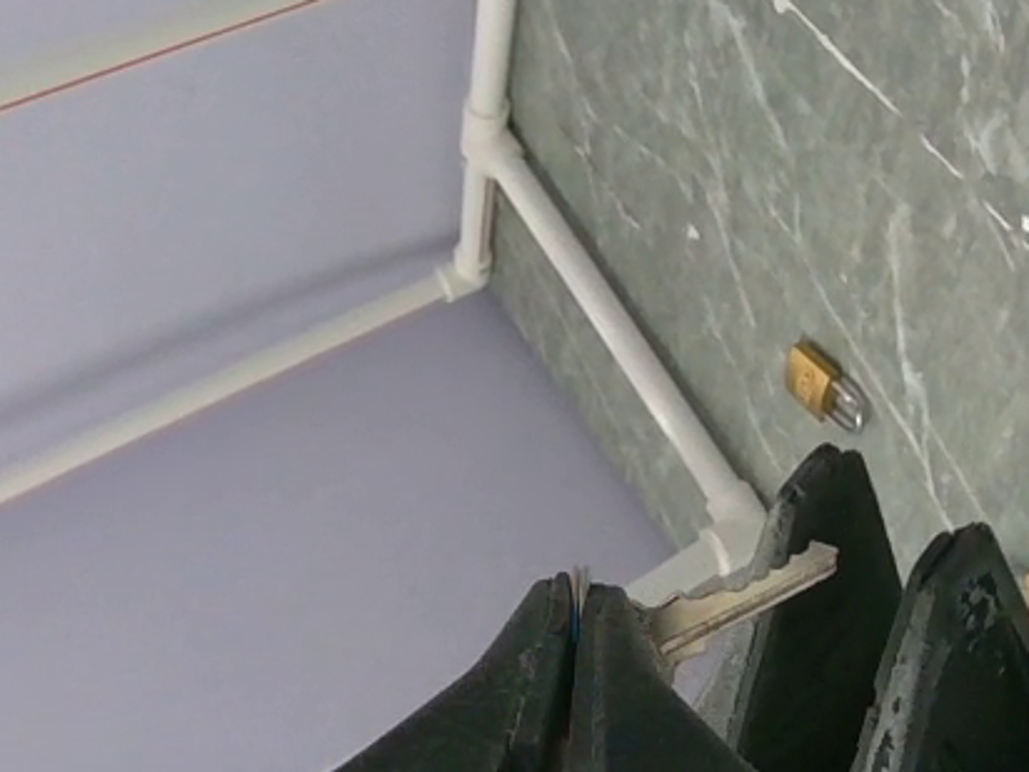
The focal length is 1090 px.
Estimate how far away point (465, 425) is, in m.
0.961
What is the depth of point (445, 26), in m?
0.790
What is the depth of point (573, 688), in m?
0.105
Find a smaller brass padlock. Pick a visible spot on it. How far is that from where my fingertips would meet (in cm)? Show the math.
Where the fingertips would meet: at (579, 603), depth ~ 14.9 cm
Smaller brass padlock: at (817, 383), depth ~ 59.5 cm
Ahead = object depth - fingertip depth = 59.5 - 14.9 = 44.6 cm
Right of the fingertips ~ 11.3 cm
Down from the fingertips ~ -6.4 cm
Total distance = sqrt(ahead**2 + right**2 + down**2) = sqrt(44.6**2 + 11.3**2 + (-6.4)**2) = 46.5 cm
